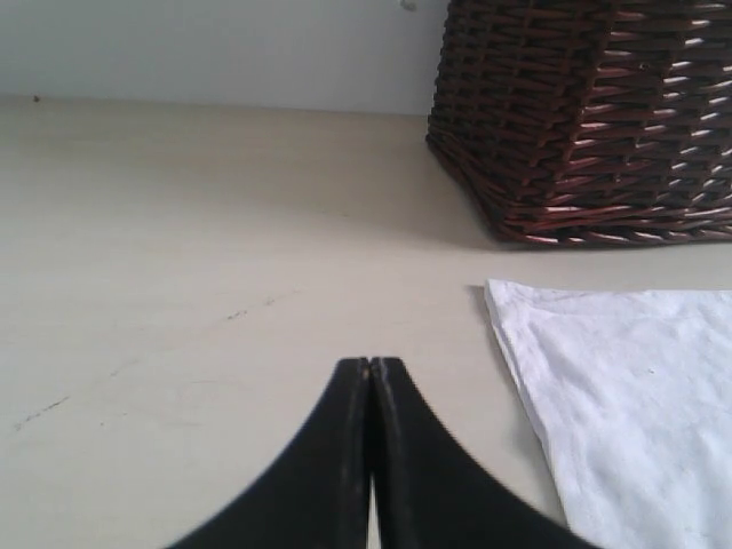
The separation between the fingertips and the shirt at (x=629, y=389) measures 28.5cm.
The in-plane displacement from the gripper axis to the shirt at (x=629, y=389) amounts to 16.1cm to the right and 13.1cm down.
